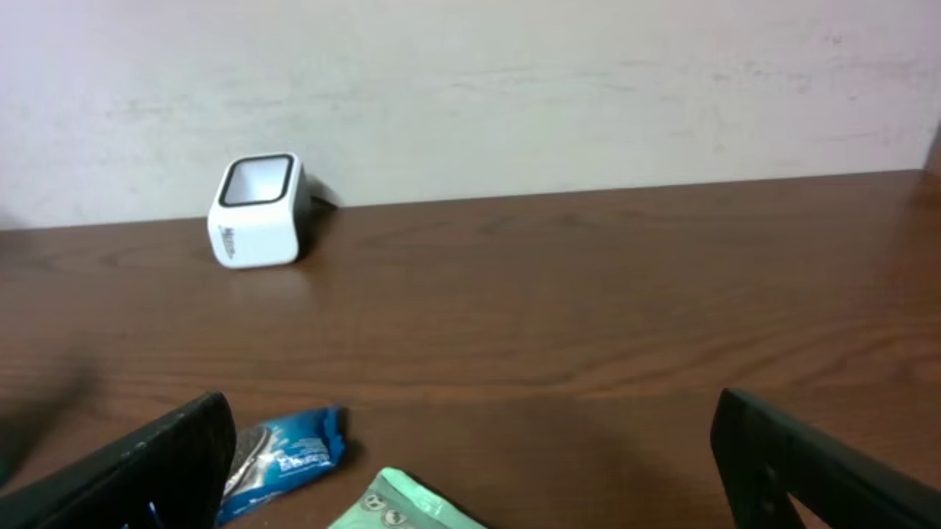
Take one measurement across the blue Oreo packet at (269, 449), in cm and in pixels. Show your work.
Real size ≈ 4.2 cm
Opposite edges: (257, 425), (289, 489)
Size in pixels = √((289 - 257)² + (489 - 425)²) = 72 px
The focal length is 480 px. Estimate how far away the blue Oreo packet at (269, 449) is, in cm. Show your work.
Depth = focal length · real size / size in pixels = 480 · 4.2 / 72 = 28.0 cm
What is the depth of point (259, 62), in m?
0.542
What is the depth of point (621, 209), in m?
0.568
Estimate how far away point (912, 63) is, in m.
0.548
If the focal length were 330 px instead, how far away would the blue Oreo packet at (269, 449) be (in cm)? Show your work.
Depth = focal length · real size / size in pixels = 330 · 4.2 / 72 = 19.2 cm
